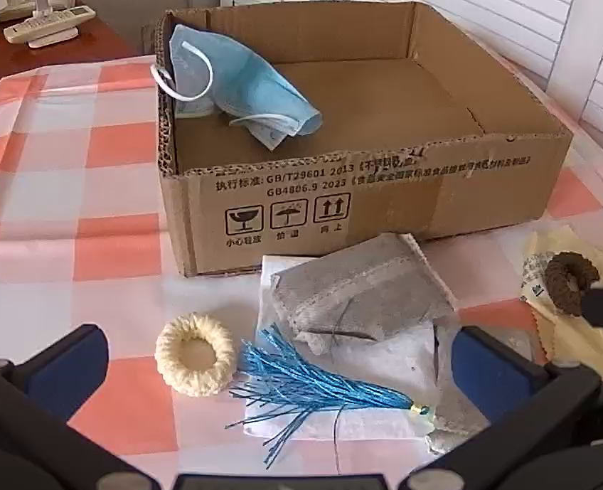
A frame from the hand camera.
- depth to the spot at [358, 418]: 0.25 m.
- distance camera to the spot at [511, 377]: 0.11 m.
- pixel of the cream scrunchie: [195, 357]
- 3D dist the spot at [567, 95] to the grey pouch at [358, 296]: 0.40 m.
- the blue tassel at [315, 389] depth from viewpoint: 0.26 m.
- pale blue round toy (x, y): No pale blue round toy visible.
